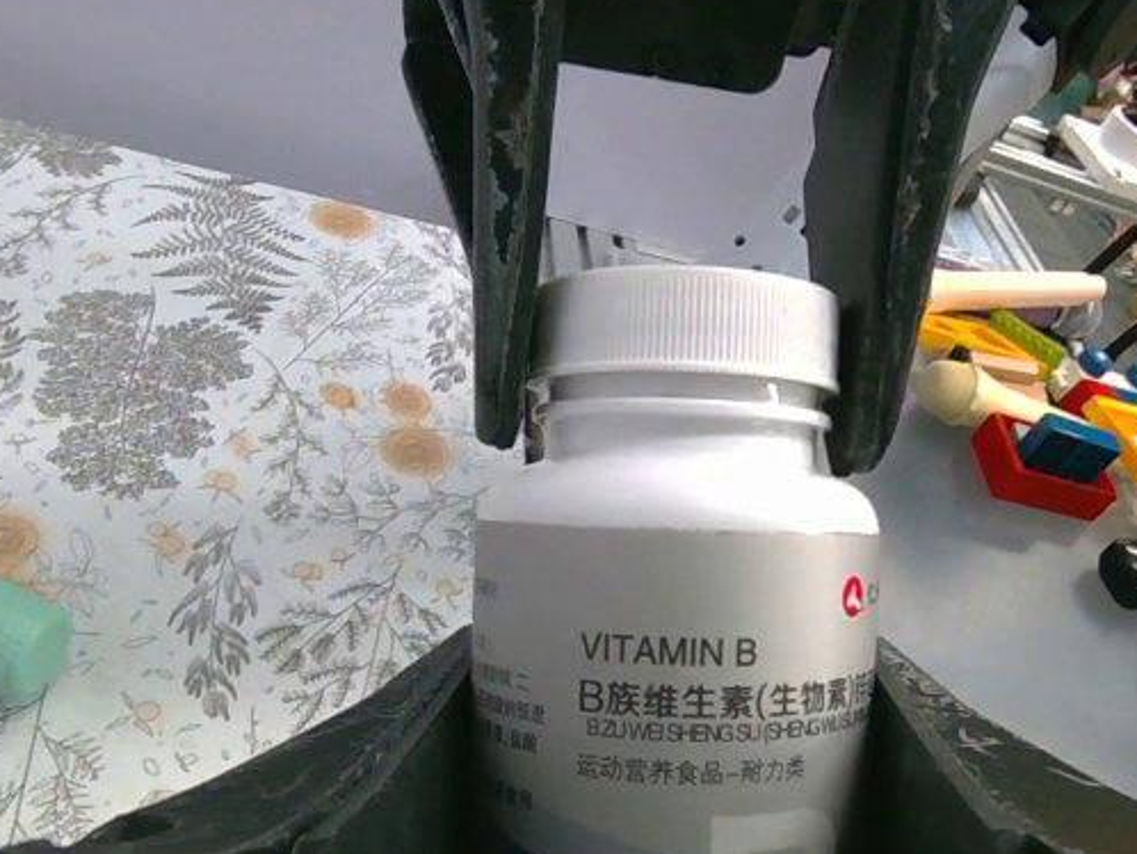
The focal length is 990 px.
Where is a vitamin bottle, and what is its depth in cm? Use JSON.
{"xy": [674, 542], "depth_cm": 10.1}
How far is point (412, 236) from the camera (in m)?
0.69
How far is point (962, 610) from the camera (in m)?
0.65
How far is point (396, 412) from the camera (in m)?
0.57
